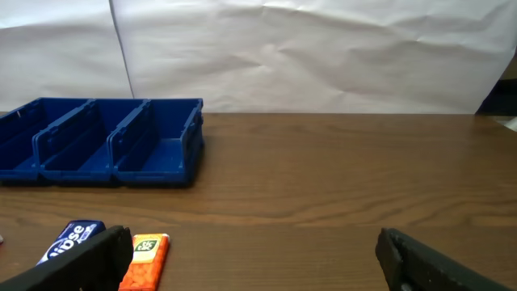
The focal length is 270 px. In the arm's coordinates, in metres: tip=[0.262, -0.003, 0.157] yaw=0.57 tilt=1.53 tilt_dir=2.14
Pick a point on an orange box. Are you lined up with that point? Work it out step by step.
Orange box: at (140, 280)
Going straight down, the gripper lands: below the picture
Gap right in the picture ≈ -0.109 m
Gap up in the picture ≈ 0.073 m
Picture right, in the arm's axes = (cos(yaw), sin(yaw)) = (cos(0.57), sin(0.57)) = (0.842, 0.540)
Picture up, in the arm's axes = (-sin(yaw), cos(yaw)) = (-0.540, 0.842)
Move = gap right × picture right + gap up × picture up = -0.109 × (0.842, 0.540) + 0.073 × (-0.540, 0.842) = (-0.131, 0.003) m
Target = tip + move = (0.262, -0.003) + (-0.131, 0.003) = (0.131, 0.000) m
Length of the move = √((-0.131)² + 0.003²) = 0.131 m
Lined up (within 0.02 m)? 0.131 ≥ 0.02, so no
